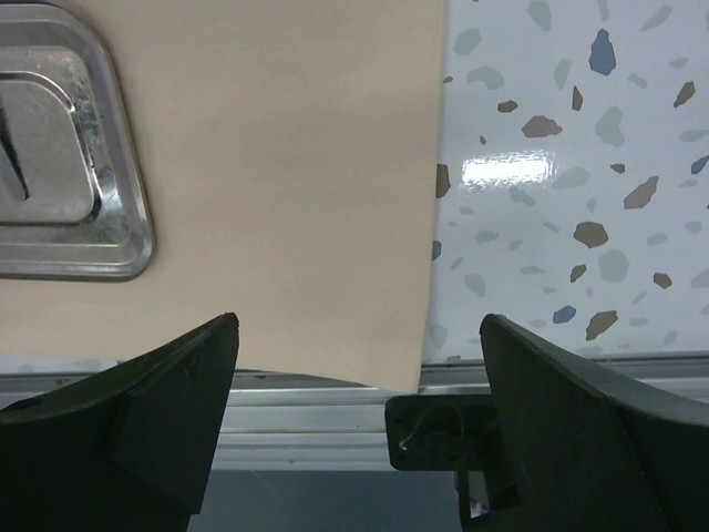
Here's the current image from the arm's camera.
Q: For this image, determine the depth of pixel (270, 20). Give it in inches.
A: About 8.9 in from the camera.
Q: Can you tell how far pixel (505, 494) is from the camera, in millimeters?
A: Around 272 mm.
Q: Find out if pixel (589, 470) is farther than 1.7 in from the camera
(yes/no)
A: Yes
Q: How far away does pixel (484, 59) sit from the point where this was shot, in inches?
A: Around 8.9 in.
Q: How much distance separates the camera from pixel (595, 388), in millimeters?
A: 83 mm from the camera.
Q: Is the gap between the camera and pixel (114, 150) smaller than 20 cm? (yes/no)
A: No
